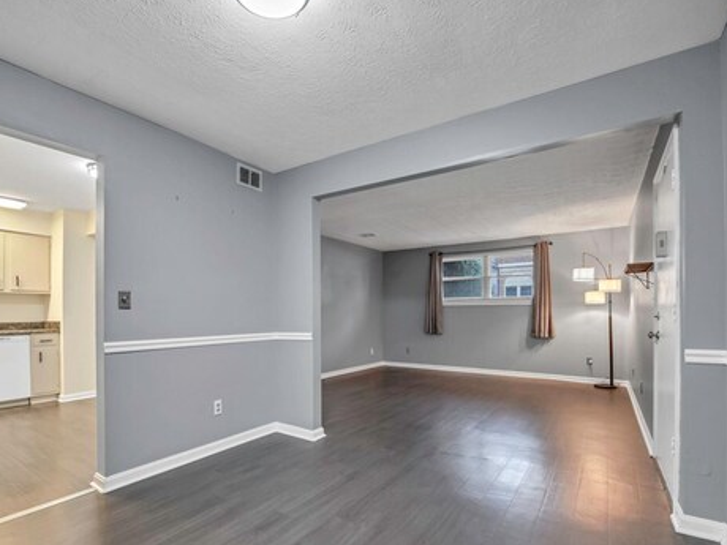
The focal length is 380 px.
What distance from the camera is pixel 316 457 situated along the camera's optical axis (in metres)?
2.89

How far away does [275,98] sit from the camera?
2.43 meters

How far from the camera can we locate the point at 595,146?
3.18 meters

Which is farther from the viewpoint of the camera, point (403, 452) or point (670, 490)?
point (403, 452)

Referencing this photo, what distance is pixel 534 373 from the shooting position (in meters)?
6.80

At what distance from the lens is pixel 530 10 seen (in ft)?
5.98

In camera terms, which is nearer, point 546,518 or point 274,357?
point 546,518

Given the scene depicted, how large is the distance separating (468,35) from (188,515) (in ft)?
9.67

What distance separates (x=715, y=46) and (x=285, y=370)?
3544 millimetres

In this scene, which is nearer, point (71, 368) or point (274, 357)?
point (274, 357)

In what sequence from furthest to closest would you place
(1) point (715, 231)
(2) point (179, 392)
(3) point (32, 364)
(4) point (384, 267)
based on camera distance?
(4) point (384, 267) > (3) point (32, 364) > (2) point (179, 392) > (1) point (715, 231)

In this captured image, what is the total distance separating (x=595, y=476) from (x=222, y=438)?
2817mm

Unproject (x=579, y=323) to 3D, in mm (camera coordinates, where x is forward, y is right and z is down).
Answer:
(6590, 3507, 871)

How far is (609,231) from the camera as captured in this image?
21.1 ft

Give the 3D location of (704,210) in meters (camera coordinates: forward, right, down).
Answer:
(2.13, 1.72, -0.30)

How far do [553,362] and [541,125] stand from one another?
5275 mm

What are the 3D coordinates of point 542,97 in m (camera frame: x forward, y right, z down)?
(2.54, 1.09, -1.08)

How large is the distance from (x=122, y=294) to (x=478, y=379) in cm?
573

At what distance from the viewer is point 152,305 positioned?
2.57m

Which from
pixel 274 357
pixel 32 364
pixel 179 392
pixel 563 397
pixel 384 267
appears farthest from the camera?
pixel 384 267

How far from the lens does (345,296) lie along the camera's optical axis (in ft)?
23.7

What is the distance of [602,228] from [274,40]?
20.3 feet

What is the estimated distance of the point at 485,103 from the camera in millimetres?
2613
